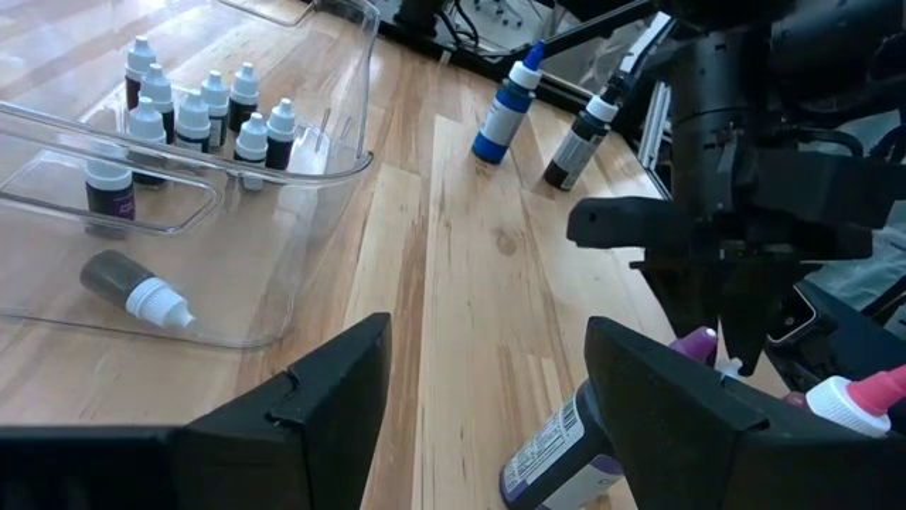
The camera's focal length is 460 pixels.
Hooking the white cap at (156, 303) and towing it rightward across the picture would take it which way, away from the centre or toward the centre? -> toward the centre
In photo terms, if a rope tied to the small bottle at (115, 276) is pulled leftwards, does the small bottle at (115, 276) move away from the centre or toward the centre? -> away from the centre
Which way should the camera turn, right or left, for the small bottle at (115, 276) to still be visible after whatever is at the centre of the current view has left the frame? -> left
